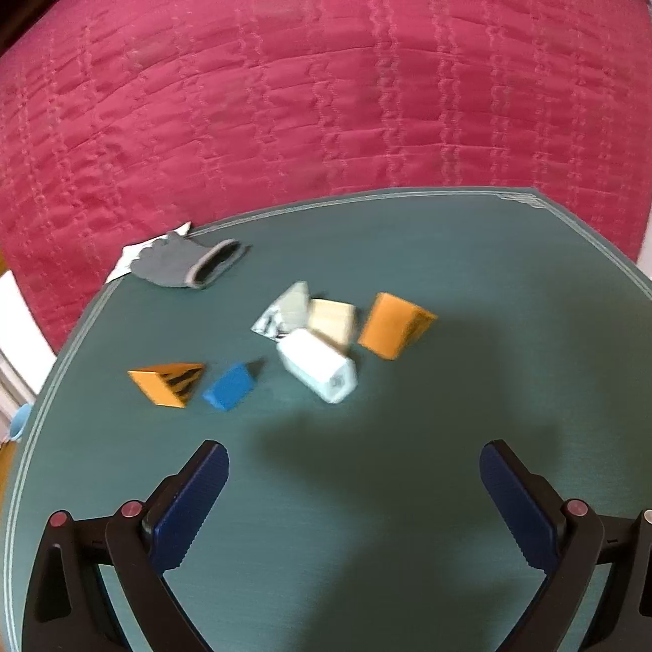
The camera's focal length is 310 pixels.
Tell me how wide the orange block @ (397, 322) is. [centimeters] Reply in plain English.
To grasp the orange block @ (397, 322), the gripper must open about 3.9 cm.
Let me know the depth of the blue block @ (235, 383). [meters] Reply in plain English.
The camera is separated from the blue block @ (235, 383) by 0.191 m.
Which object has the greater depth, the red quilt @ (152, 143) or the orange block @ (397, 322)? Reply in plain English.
Between the red quilt @ (152, 143) and the orange block @ (397, 322), the more distant from the lens is the red quilt.
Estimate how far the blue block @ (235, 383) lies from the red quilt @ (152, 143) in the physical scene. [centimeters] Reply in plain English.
The direct distance between the red quilt @ (152, 143) and the blue block @ (235, 383) works out to 46.8 cm.
